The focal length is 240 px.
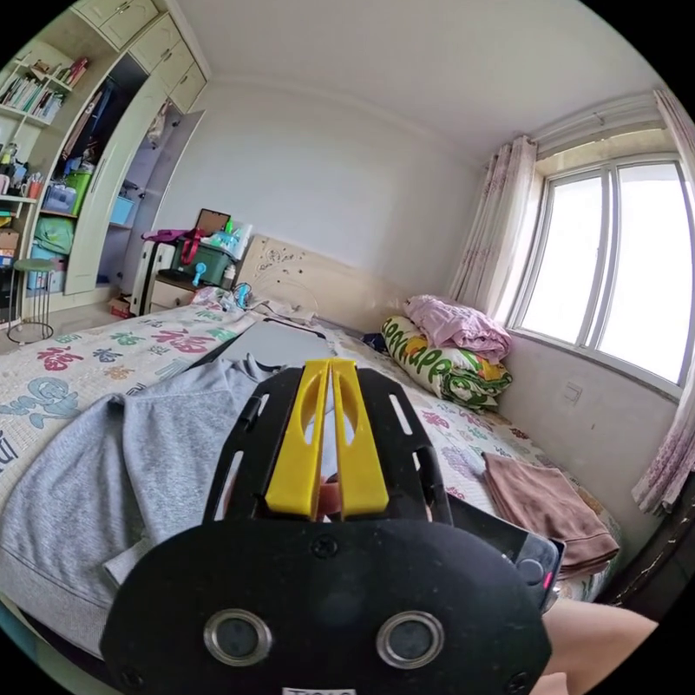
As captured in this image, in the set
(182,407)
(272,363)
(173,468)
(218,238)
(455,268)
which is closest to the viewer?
(173,468)

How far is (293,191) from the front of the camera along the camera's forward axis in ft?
7.953

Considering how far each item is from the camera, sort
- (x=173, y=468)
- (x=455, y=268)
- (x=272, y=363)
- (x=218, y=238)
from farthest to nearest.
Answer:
1. (x=455, y=268)
2. (x=218, y=238)
3. (x=272, y=363)
4. (x=173, y=468)

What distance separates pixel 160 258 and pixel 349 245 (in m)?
2.052

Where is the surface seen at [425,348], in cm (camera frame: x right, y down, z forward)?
(57.4, 0.4, 174.5)

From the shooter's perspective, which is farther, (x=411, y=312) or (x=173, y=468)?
(x=411, y=312)

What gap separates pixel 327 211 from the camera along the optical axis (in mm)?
2537

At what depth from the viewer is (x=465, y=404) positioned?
158.4 centimetres

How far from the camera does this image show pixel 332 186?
2.478 metres

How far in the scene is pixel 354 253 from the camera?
2689 millimetres

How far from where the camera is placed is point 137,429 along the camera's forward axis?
33.8cm

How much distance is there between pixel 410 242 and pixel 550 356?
2.017 metres

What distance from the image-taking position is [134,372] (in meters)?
0.502

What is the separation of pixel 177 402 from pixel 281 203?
2663 mm

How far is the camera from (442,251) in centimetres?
282.7

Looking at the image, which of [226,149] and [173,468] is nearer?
[173,468]

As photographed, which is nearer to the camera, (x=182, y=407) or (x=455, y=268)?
(x=182, y=407)

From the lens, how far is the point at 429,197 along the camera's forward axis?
8.713 feet

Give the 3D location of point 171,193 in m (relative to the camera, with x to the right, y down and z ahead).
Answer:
(-2.084, -1.889, 2.116)

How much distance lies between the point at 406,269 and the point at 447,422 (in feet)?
7.059

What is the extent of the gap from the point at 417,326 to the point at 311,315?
100.4 cm

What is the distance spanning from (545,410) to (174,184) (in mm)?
4224

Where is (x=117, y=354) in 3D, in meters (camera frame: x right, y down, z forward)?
(-0.706, 0.015, 0.542)
